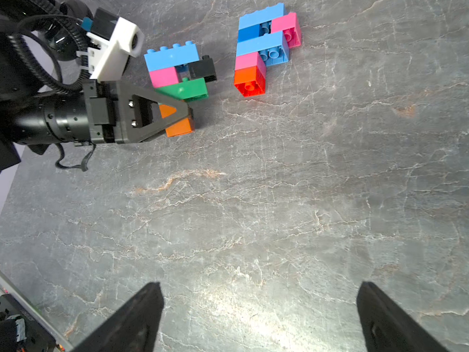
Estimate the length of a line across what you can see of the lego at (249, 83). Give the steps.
Real size ≈ 3.6 cm
Edges: (247, 67), (252, 95)
Apparent size = √((252 − 247)² + (95 − 67)²) = 28 px
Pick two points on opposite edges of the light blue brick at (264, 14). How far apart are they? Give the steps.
Real size ≈ 6.1 cm
Edges: (239, 24), (284, 8)
Apparent size = √((284 − 239)² + (24 − 8)²) = 48 px
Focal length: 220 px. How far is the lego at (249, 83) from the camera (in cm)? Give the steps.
Distance from the camera = focal length × real size / apparent size = 220 × 3.6 / 28 = 28.3 cm
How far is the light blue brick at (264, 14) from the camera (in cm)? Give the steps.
Distance from the camera = focal length × real size / apparent size = 220 × 6.1 / 48 = 28.0 cm
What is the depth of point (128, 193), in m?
0.360
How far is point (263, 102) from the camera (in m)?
0.292
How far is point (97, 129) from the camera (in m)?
0.232
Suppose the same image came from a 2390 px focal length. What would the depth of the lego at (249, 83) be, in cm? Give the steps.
Distance from the camera = focal length × real size / apparent size = 2390 × 3.6 / 28 = 307.3 cm
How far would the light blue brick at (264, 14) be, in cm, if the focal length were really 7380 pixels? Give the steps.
Distance from the camera = focal length × real size / apparent size = 7380 × 6.1 / 48 = 937.9 cm
